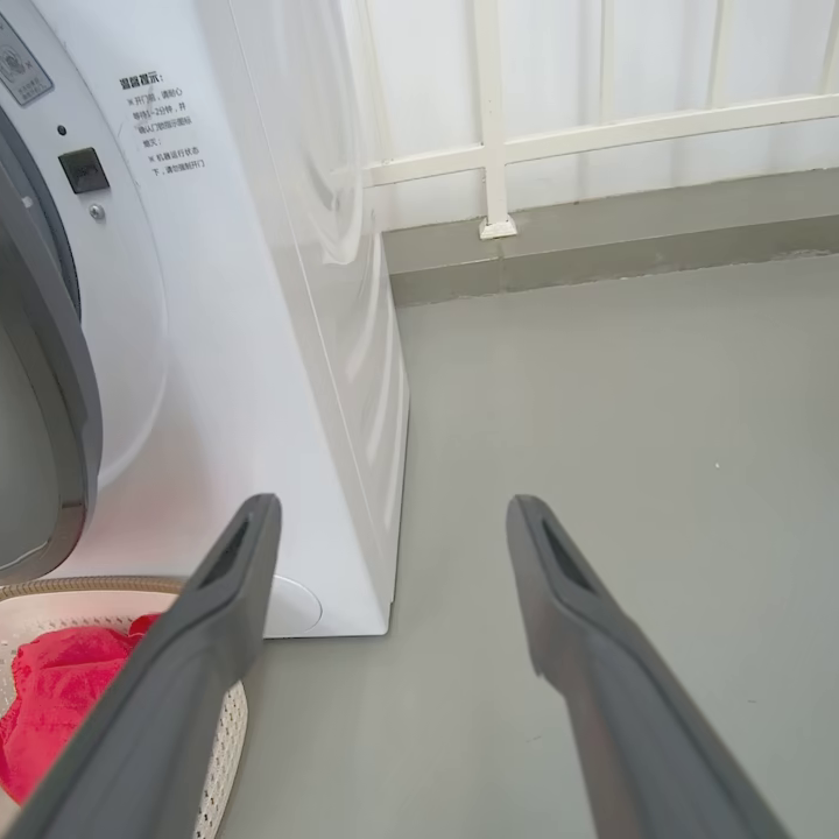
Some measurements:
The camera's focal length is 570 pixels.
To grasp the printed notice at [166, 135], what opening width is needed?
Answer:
1.4 inches
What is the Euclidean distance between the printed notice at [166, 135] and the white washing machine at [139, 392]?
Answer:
7.1 inches
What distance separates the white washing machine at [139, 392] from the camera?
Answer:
16.2 inches
